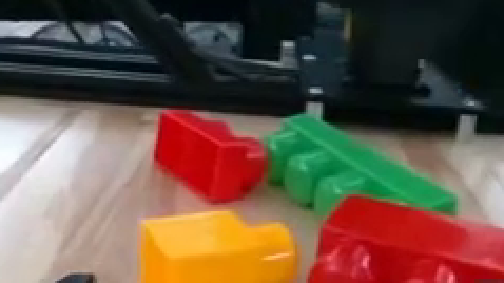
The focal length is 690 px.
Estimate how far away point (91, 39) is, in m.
0.716
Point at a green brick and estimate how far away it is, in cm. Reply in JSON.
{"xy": [359, 170], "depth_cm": 32.9}
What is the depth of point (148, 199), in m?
0.355
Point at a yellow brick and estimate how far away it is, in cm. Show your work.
Location: (211, 265)
Edge pixels: (142, 276), (299, 258)
Span in pixels = sqrt((299 - 142)^2 + (276 - 258)^2) = 158 px
Physical span ≈ 6.1 cm
Distance = focal length * physical span / span in pixels = 690 * 6.1 / 158 = 26.6 cm
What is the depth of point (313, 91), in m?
0.472
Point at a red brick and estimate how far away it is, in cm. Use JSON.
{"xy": [450, 265], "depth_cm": 24.3}
